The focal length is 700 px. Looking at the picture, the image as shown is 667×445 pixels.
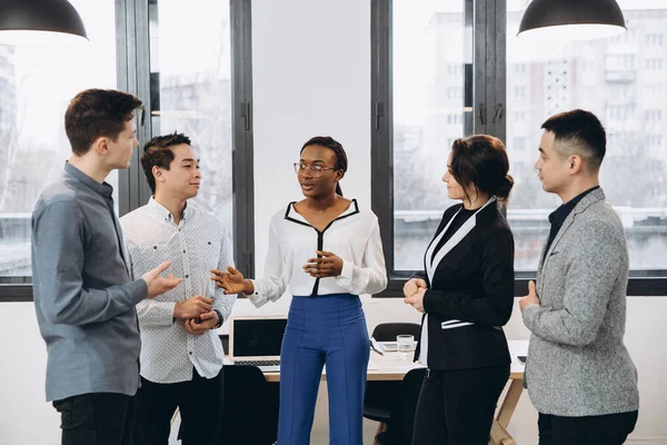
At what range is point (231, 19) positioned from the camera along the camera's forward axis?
14.1 ft

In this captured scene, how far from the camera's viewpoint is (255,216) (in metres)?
4.27

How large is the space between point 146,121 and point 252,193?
79cm

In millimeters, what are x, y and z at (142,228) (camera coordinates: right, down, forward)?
(-742, 24, 2711)

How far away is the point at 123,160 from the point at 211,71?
2285 millimetres

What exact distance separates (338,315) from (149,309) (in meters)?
0.72

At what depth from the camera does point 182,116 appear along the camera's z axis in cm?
437

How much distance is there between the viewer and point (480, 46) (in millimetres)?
4309

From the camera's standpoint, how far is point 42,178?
4363 mm

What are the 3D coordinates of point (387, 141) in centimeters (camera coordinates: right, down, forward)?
(33, -50, 430)

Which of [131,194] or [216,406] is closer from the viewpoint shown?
[216,406]

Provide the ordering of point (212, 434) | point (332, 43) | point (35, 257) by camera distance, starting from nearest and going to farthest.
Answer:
point (35, 257), point (212, 434), point (332, 43)

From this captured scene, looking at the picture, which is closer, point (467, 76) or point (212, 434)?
point (212, 434)

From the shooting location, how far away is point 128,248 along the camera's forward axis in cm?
267

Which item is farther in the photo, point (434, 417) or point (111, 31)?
point (111, 31)

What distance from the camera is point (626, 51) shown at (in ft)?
14.3

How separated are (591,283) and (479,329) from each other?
47 cm

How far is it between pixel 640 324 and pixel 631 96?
1.42 metres

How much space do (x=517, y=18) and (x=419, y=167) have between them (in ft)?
3.60

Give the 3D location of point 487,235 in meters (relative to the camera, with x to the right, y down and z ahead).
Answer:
(0.50, 0.04, 2.29)

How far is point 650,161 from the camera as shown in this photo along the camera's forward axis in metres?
4.39

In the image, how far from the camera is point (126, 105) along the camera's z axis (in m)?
2.21

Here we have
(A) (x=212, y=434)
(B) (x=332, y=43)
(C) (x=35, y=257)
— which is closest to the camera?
(C) (x=35, y=257)
